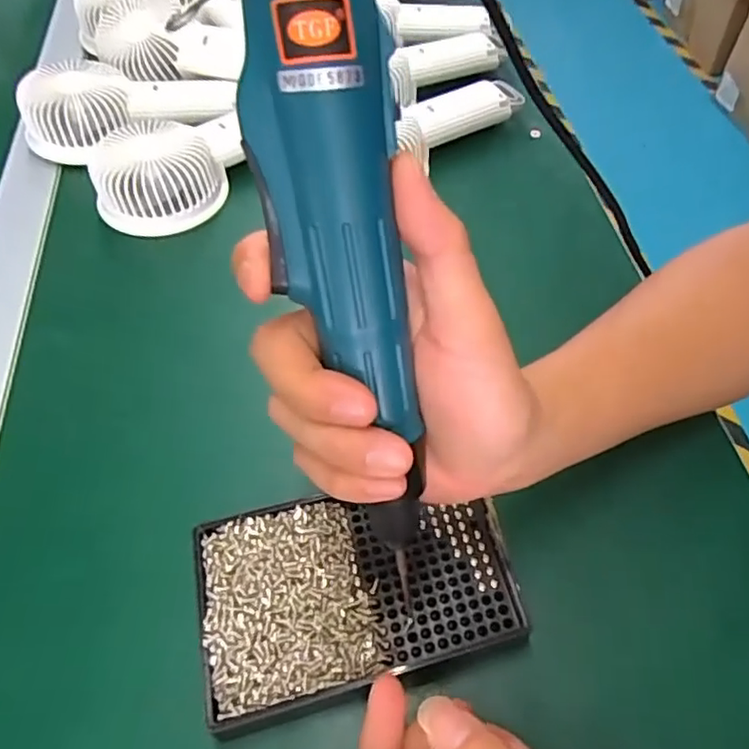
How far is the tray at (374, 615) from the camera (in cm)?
27.7
